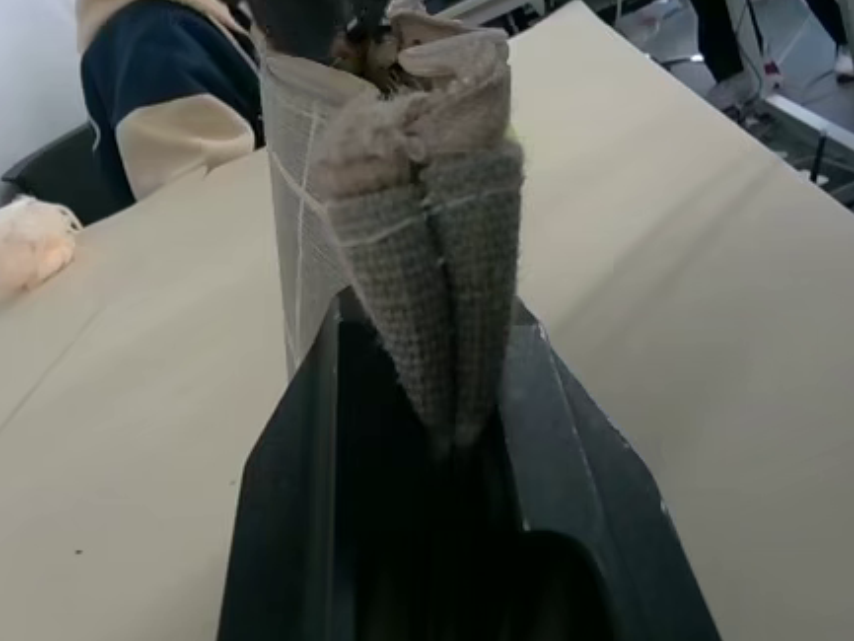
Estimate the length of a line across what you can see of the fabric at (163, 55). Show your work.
True span ~ 19.9 cm
Edge pixels: (84, 89), (237, 25)
Apparent span = sqrt((237 - 84)**2 + (89 - 25)**2) = 166 px
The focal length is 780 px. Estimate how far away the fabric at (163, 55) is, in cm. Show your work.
Depth = focal length * true span / apparent span = 780 * 19.9 / 166 = 93.5 cm
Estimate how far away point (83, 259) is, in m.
0.69
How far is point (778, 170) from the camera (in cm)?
29.2
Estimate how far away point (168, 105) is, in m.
0.84
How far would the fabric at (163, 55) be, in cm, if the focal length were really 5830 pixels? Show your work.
Depth = focal length * true span / apparent span = 5830 * 19.9 / 166 = 698.9 cm
